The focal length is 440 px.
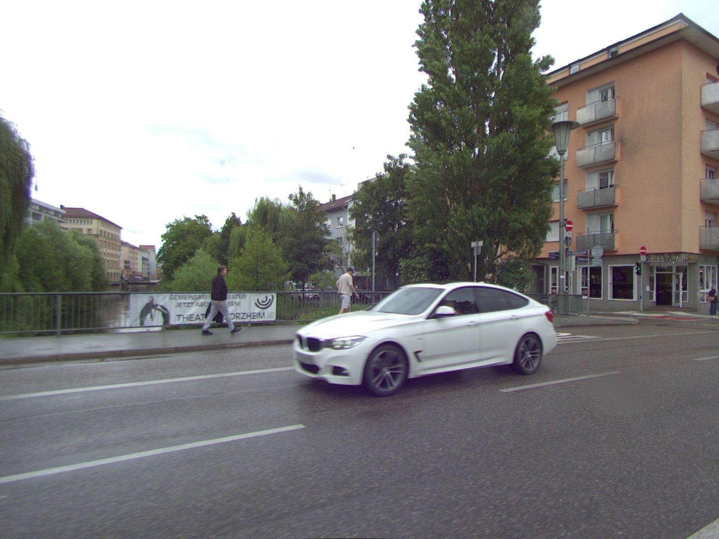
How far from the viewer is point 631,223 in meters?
29.3

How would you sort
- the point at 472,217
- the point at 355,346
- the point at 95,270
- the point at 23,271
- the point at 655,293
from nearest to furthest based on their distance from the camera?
the point at 355,346
the point at 472,217
the point at 655,293
the point at 23,271
the point at 95,270

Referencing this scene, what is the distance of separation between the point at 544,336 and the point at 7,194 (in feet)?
110

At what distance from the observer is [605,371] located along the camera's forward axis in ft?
24.1

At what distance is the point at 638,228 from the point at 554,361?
2590 cm

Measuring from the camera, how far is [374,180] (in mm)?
33141

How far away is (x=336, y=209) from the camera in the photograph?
2512 inches

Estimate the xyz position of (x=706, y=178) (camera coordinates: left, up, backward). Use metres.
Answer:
(-21.61, 5.49, -27.96)

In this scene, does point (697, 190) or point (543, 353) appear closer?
point (543, 353)

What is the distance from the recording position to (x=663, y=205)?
27.7m

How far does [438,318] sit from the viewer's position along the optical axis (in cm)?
654

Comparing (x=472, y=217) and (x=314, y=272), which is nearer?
(x=472, y=217)

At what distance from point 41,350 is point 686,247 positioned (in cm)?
3287

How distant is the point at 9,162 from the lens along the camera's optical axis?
1134 inches

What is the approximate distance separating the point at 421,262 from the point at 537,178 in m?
7.89

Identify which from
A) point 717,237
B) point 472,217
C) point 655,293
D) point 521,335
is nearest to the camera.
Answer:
point 521,335

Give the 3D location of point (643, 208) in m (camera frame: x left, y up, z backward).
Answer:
(-18.19, 3.76, -28.71)

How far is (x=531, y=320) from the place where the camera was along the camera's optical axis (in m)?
7.50

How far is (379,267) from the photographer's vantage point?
1227 inches

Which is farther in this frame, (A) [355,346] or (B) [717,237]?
(B) [717,237]

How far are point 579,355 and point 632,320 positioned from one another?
12.6 m

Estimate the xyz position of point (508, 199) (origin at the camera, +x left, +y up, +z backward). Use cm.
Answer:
(-934, 422, -2786)

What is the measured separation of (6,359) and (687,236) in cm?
3365
